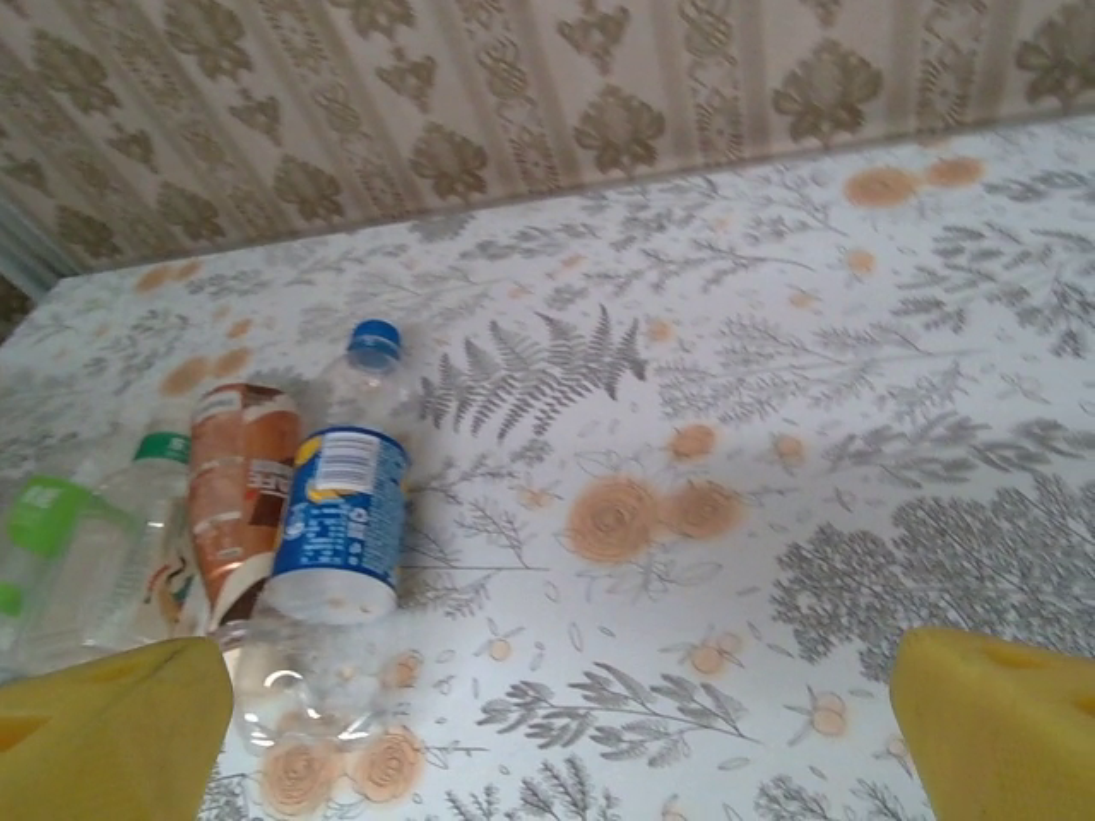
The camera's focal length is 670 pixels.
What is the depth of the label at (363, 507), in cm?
30.3
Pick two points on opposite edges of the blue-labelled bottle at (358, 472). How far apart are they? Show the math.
Real size ≈ 5.0 cm
Endpoints: (295, 467), (402, 477)
Apparent size = √((402 − 295)² + (477 − 467)²) = 107 px
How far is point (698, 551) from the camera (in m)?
0.294
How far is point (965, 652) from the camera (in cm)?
8.0
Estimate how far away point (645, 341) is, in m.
0.382
